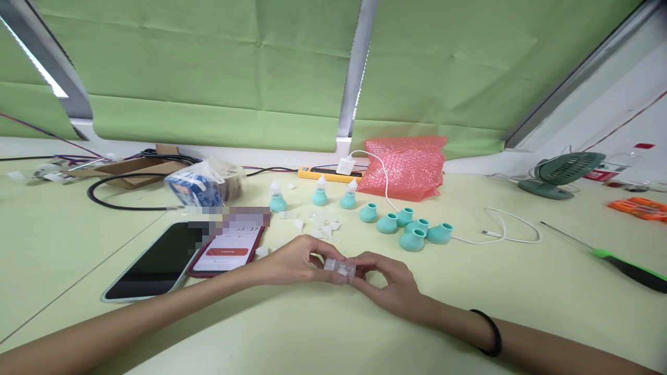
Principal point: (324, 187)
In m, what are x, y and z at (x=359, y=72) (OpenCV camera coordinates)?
(0.100, -0.436, 0.471)

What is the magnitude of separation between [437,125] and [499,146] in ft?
1.266

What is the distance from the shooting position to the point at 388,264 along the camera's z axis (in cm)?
19.1

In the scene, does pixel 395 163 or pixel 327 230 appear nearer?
pixel 327 230

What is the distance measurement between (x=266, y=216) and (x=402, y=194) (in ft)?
1.148

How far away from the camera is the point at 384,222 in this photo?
32.9 cm

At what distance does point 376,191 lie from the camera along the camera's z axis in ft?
1.504

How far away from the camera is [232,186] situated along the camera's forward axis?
0.356 m

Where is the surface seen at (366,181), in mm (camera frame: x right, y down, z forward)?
(119, -26, 469)

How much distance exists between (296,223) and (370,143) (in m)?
0.391

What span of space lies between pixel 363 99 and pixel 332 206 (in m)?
0.415

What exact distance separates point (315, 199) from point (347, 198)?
0.248 ft

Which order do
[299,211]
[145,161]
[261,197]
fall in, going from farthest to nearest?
[145,161] > [261,197] > [299,211]

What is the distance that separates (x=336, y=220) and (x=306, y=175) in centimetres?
23.2

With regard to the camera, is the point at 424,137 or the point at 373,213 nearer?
the point at 373,213

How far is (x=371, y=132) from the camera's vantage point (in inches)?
20.72

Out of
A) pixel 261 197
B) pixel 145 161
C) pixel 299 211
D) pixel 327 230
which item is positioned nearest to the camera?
pixel 327 230

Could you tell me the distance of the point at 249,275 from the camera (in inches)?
6.57

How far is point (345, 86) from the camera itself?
482mm

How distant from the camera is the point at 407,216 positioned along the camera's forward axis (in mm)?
339

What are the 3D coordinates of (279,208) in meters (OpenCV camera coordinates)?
(-0.097, 0.059, 0.361)

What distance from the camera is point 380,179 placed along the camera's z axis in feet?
1.493

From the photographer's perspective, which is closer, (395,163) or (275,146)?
(395,163)
